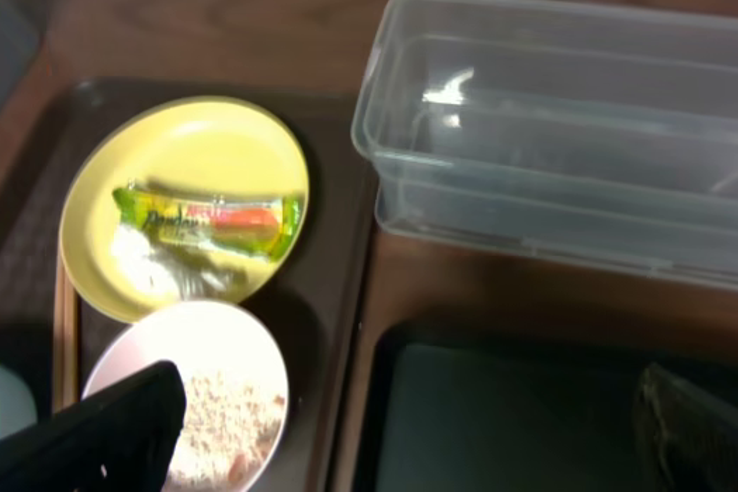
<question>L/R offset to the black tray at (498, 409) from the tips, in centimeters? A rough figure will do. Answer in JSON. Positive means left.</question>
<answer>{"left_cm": -6}</answer>
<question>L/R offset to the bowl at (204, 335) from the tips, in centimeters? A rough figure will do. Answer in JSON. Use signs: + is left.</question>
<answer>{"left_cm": 13}</answer>
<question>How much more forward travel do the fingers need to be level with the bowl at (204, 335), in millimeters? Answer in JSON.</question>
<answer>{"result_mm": 165}</answer>
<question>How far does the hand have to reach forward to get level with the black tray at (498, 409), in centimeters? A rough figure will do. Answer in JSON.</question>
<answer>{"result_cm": 14}</answer>
